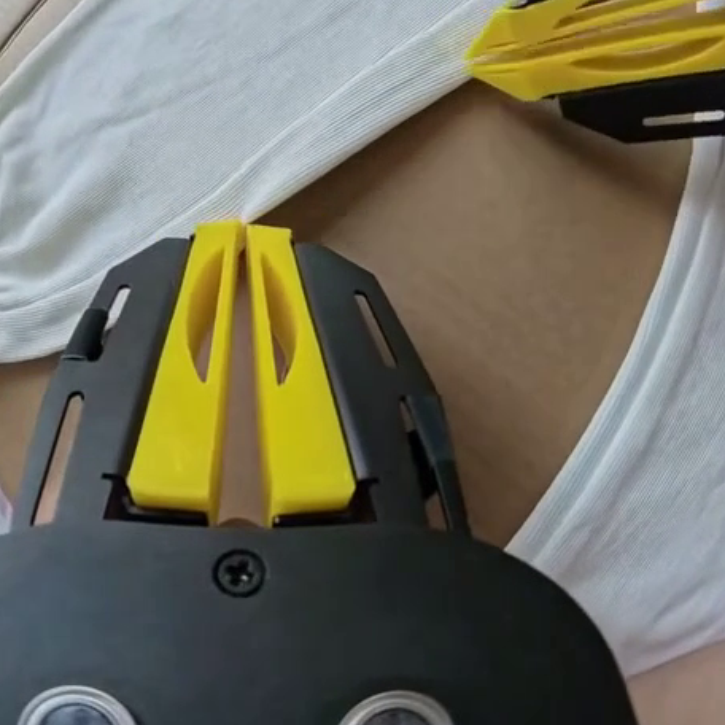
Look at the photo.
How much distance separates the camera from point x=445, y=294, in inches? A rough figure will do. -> 11
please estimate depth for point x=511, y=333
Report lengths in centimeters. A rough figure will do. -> 26
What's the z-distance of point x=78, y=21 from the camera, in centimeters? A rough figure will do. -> 30
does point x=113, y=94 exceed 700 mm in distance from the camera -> No.
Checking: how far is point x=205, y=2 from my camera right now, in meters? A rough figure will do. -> 0.29
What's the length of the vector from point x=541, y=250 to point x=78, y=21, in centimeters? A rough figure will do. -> 48
